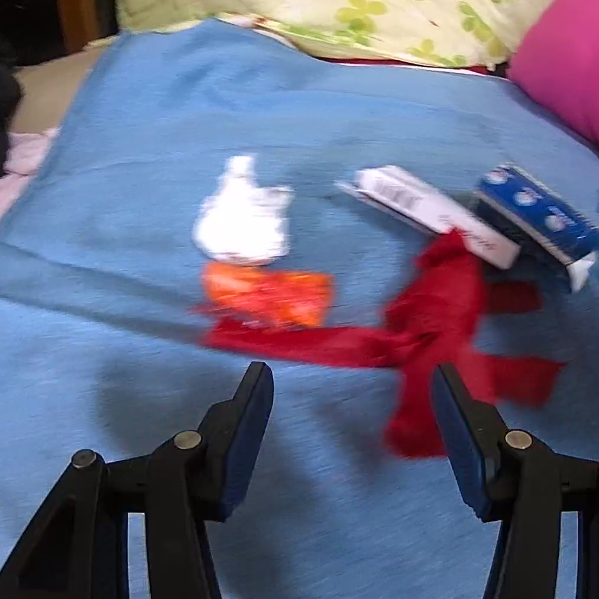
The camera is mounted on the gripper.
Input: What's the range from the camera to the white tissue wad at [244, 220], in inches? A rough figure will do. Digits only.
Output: 7
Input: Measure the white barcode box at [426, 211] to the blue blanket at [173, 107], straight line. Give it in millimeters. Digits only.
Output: 341
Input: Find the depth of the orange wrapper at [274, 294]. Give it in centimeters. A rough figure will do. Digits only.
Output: 18
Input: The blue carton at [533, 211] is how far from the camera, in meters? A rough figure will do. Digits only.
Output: 0.19
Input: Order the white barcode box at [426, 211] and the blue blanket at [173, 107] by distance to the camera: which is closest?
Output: white barcode box
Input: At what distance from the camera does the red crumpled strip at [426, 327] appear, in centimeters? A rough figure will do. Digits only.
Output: 16
